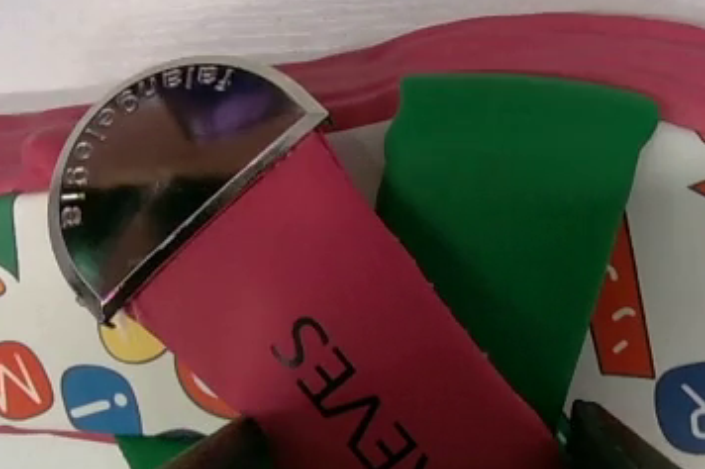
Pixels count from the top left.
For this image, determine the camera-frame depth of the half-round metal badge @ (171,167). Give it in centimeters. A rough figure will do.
~12 cm.
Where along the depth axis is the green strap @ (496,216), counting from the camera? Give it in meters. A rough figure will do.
~0.13 m.
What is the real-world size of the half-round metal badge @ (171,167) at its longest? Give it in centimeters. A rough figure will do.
~5 cm.
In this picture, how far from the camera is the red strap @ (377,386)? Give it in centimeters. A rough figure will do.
~13 cm.
